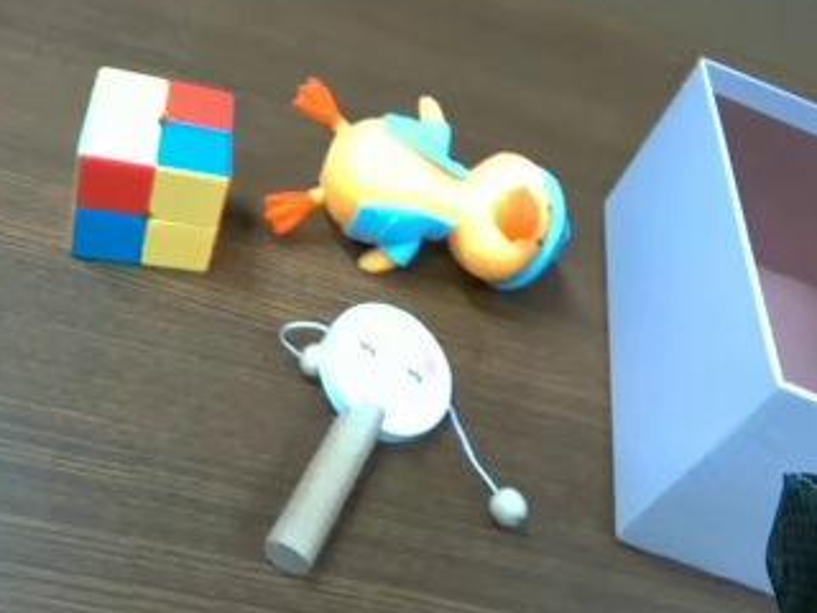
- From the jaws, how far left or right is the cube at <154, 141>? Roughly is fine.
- 7cm left
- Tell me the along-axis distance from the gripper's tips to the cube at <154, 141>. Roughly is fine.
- 19cm
